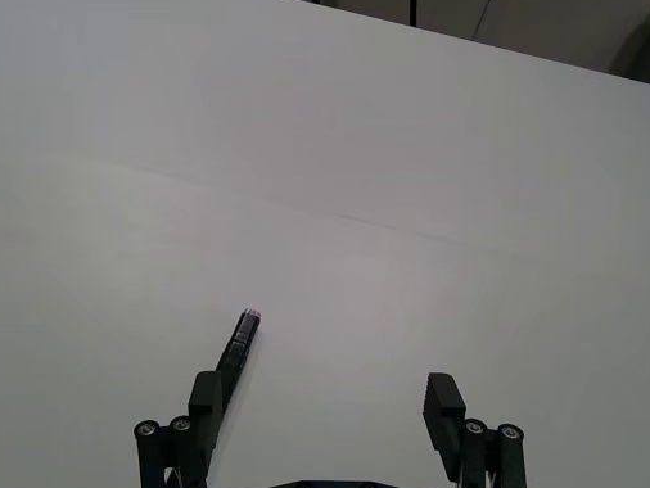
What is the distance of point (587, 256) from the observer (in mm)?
466

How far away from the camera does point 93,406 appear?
0.30 m

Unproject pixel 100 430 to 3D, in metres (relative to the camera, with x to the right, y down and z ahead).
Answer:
(-0.136, 0.114, 0.296)

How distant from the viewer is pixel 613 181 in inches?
21.08

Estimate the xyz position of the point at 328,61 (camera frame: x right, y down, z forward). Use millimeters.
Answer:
(3, -202, 561)

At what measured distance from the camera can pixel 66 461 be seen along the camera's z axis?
0.28 meters

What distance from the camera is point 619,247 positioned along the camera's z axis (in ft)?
1.58

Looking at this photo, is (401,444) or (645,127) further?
(645,127)

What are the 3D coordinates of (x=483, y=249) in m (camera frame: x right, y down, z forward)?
(0.136, 0.005, 0.444)

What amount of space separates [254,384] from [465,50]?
1.649 ft

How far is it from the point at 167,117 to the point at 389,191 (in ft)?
0.69

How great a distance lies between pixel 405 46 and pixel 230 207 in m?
0.34

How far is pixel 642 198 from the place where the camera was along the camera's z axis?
0.53 m

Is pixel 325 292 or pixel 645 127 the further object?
pixel 645 127

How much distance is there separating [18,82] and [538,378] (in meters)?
0.50

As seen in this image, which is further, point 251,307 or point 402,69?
point 402,69

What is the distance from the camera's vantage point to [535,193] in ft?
1.65

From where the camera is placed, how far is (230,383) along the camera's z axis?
316mm

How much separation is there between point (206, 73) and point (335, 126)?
0.14m

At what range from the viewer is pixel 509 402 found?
37.0cm

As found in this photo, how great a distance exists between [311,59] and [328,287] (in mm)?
291
